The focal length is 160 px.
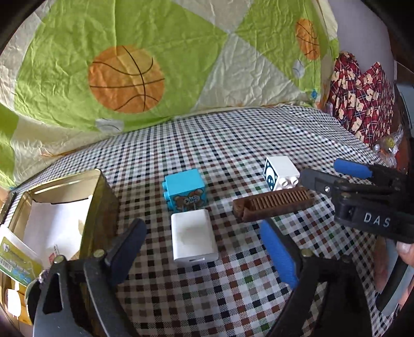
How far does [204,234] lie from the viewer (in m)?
0.128

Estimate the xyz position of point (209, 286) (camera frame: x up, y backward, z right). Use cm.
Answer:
(-9.2, -11.1, 0.6)

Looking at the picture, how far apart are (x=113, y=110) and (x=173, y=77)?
0.463 feet

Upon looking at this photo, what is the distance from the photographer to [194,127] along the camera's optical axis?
1.076 feet

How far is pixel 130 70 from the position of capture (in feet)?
0.758

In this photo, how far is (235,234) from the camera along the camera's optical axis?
0.148 metres

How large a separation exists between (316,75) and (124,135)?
0.626 metres

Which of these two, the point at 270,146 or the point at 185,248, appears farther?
the point at 270,146

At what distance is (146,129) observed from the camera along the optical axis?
1.132ft

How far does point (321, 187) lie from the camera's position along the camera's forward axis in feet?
0.347

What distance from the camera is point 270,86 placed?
357 millimetres

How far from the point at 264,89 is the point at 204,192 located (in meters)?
0.362

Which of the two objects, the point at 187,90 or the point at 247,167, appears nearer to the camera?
the point at 247,167

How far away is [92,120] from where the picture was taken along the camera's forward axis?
0.269 m

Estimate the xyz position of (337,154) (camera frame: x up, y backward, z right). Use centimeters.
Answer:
(4.9, -23.7, 28.3)

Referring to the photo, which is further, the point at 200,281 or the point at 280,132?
the point at 280,132

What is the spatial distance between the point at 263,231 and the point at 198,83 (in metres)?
0.319
